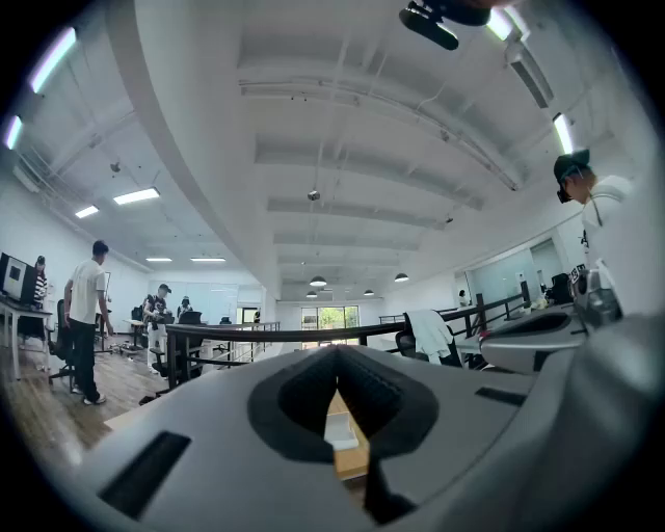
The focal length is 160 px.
How much greater is the camera distance to the spot at pixel <328, 212> than to the spot at pixel <248, 167>? Round it. Answer: 1.7 metres.
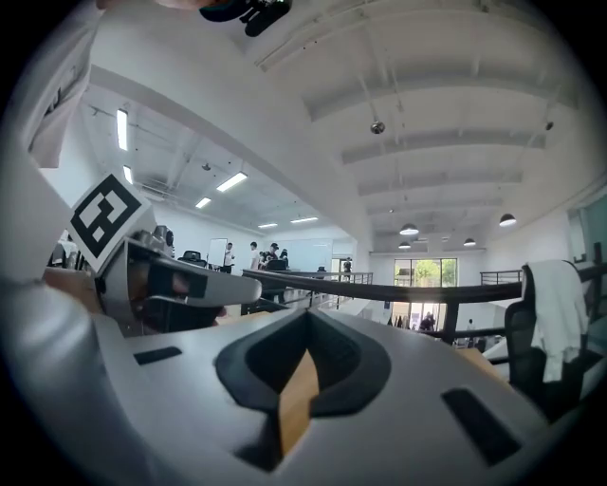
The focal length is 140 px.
How much greater is the camera distance to the spot at pixel <215, 198> than to the spot at pixel <412, 204>? Round it. Answer: 1.1 metres.
